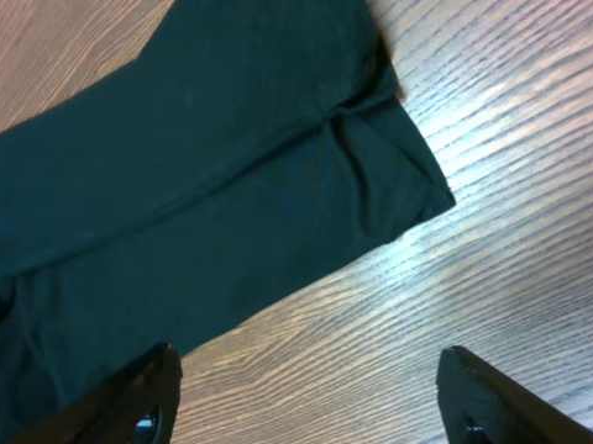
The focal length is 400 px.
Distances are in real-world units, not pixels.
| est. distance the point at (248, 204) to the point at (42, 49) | 0.275m. |
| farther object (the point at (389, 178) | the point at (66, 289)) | The point at (66, 289). |
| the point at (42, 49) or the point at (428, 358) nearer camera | The point at (428, 358). |
